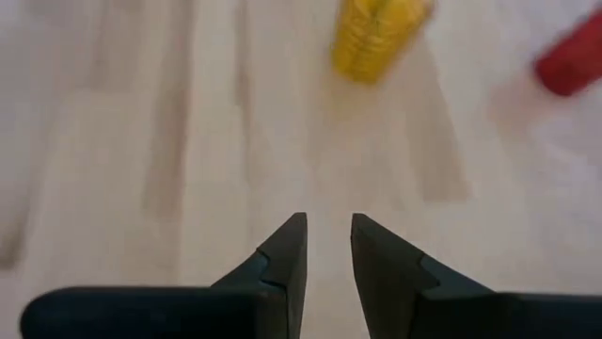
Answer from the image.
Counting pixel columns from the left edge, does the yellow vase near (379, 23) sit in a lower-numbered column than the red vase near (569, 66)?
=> yes
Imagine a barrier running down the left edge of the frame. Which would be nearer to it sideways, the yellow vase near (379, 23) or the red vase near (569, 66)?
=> the yellow vase
